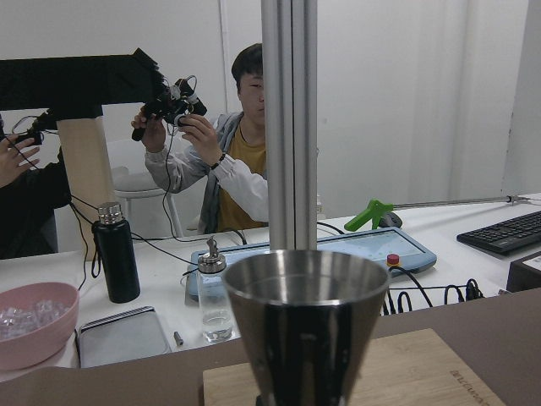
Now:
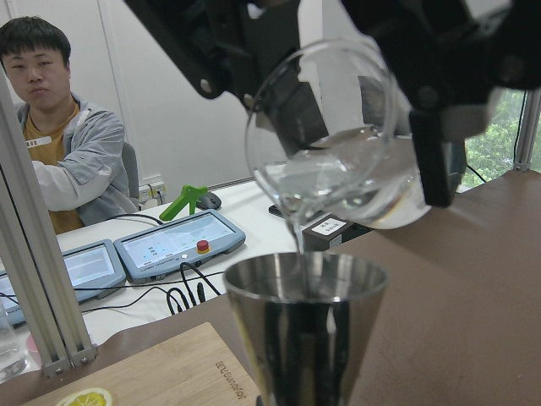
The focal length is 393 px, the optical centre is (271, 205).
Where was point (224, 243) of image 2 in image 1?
[413, 261]
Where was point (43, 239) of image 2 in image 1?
[305, 211]
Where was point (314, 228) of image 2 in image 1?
[525, 262]
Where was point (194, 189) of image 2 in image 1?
[382, 205]
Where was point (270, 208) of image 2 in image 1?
[459, 236]
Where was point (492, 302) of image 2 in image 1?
out of view
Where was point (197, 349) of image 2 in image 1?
[425, 353]
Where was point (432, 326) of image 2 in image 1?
out of view
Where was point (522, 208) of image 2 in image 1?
out of view
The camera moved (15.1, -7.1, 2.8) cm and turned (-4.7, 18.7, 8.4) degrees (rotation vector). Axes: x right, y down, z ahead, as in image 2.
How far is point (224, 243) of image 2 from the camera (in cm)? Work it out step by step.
Match in image 1: (413, 261)
Lens distortion: small
Without the rotation = (413, 261) rotated by (4.7, -18.7, -8.4) degrees = (283, 215)
Shift in x = 283 − 224 = 59 px
Pixels from centre = 283 − 271 = 12 px
Depth = (focal length × move right − pixels from centre × move ahead) ÷ shift = (393 × 15.1 − 12 × 2.8) ÷ 59 = (5934.3 − 33.6) ÷ 59 = 5900.7 ÷ 59 = 100.0 cm
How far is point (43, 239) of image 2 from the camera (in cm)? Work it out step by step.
Match in image 1: (305, 211)
Lens distortion: small
Without the rotation = (305, 211) rotated by (4.7, -18.7, -8.4) degrees = (173, 183)
Shift in x = 173 − 43 = 130 px
Pixels from centre = 173 − 271 = -98 px
Depth = (focal length × move right − pixels from centre × move ahead) ÷ shift = (393 × 15.1 − (-98) × 2.8) ÷ 130 = (5934.3 − (-274.4)) ÷ 130 = 6208.7 ÷ 130 = 47.8 cm
